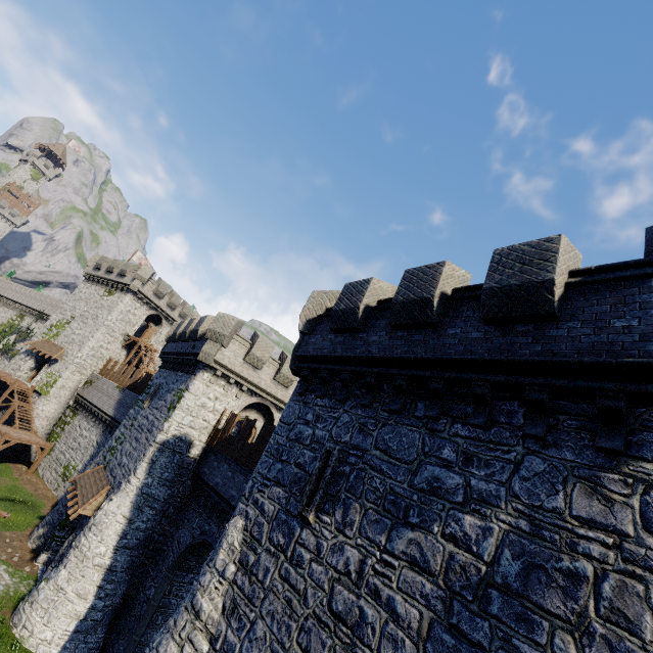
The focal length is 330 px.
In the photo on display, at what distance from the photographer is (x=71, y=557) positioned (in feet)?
50.9

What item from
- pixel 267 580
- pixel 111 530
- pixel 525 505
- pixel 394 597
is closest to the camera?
pixel 525 505

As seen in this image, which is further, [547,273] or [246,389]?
[246,389]

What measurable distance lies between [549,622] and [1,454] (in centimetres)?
4336

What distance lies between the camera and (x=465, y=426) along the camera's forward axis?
664cm

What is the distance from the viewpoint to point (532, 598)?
4.58 meters

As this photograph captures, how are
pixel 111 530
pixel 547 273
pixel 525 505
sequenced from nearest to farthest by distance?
pixel 525 505, pixel 547 273, pixel 111 530

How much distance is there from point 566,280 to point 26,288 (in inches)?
2648

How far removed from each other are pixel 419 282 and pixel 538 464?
15.9ft

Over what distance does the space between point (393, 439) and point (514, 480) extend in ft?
8.64

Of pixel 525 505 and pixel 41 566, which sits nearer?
pixel 525 505

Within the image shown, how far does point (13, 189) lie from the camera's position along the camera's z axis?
79.5 meters

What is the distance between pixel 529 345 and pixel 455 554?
3.91m

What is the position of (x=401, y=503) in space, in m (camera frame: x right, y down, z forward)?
(1.51, 3.60, 6.63)

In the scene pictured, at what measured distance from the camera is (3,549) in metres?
19.1

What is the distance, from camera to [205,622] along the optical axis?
8.11m

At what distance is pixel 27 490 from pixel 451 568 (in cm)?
3571

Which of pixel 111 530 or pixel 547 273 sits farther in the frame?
pixel 111 530

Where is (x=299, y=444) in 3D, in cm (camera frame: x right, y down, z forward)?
(-79, 352, 975)

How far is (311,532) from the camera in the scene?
25.2 ft

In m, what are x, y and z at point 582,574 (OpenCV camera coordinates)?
(3.44, 3.34, 4.38)

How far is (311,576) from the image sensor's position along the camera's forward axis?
7.04 m

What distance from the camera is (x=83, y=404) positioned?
112ft
